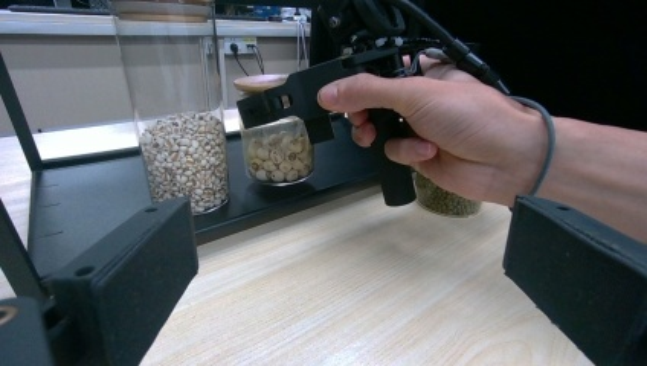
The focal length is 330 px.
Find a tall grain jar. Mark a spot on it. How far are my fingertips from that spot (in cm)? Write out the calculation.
Where the fingertips would meet: at (351, 205), depth ≈ 11.4 cm
Tall grain jar: at (167, 34), depth ≈ 20.6 cm
Ahead = object depth − fingertip depth = 20.6 − 11.4 = 9.2 cm
Right of the fingertips ≈ -10.7 cm
Down from the fingertips ≈ -10.1 cm
Straight-line distance = √(ahead² + right² + down²) = √(9.2² + (-10.7)² + (-10.1)²) = 17.4 cm
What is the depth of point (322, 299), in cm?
20.3
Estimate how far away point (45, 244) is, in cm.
22.4
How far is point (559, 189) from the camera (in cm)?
18.8
